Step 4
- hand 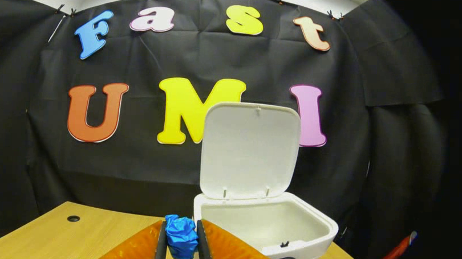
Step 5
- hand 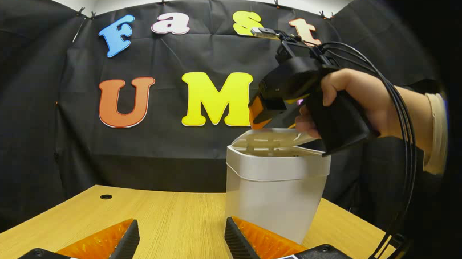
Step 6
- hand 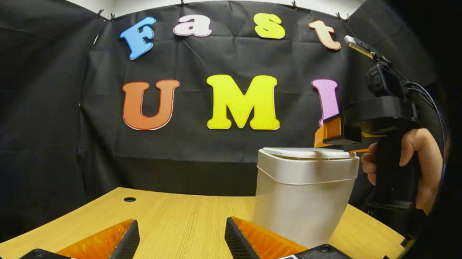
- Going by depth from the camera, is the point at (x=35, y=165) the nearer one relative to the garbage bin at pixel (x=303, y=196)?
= no
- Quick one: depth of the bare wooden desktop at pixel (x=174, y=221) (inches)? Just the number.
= 17.9
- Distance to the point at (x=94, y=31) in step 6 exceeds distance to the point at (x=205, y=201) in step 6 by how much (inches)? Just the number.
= 4.1
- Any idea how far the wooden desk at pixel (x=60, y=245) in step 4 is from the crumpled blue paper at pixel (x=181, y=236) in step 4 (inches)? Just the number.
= 19.6
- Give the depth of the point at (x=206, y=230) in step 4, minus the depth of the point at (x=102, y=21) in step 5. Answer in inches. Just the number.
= -25.2
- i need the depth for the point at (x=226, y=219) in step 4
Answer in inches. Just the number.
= 11.8
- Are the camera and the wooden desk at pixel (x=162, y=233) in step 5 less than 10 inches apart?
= no
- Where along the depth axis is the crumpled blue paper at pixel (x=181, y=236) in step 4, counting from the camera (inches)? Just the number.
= 4.1
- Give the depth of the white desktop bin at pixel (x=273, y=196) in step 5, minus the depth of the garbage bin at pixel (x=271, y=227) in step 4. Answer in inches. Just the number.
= -2.3
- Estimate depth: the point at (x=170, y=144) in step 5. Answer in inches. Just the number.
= 30.6
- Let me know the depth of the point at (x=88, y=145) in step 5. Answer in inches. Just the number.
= 26.9
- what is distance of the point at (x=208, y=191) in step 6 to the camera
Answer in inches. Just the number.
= 30.8
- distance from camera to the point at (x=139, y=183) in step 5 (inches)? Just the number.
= 29.0
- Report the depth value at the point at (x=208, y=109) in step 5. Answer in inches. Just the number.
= 33.0
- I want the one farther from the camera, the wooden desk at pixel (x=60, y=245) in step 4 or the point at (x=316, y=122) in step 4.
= point at (x=316, y=122) in step 4
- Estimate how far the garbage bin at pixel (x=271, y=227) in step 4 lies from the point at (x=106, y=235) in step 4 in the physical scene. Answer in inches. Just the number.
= 18.5
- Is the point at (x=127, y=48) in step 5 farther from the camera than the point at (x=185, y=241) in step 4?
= yes
